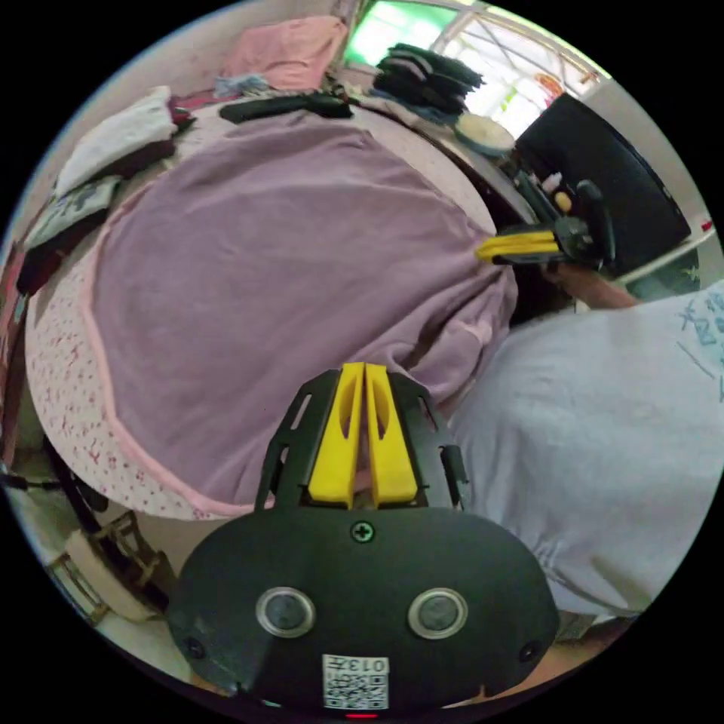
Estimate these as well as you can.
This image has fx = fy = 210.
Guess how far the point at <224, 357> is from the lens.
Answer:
18.9 centimetres
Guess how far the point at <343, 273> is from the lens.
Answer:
24.5 centimetres
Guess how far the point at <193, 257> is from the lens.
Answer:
19.0 centimetres
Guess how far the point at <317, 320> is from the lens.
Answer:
22.5 centimetres
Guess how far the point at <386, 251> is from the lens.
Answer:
27.3 centimetres
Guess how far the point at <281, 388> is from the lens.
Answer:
20.2 centimetres
